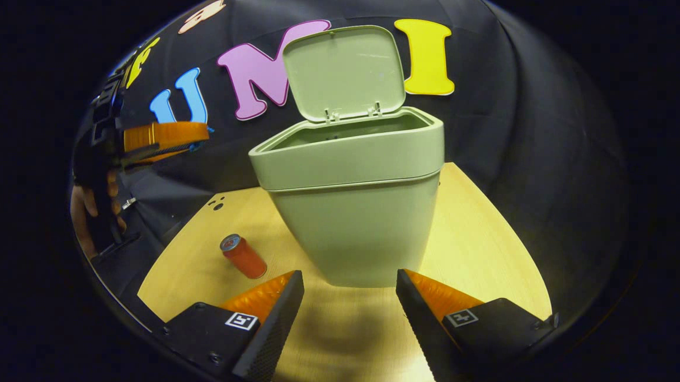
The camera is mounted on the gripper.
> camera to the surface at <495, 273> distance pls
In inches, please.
9.0
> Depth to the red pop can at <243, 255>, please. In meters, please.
0.323
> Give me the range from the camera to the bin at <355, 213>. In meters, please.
0.187
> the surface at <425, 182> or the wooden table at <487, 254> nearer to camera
surface at <425, 182>
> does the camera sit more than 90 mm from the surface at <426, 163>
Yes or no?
Yes.
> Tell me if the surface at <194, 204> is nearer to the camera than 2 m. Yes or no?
Yes.
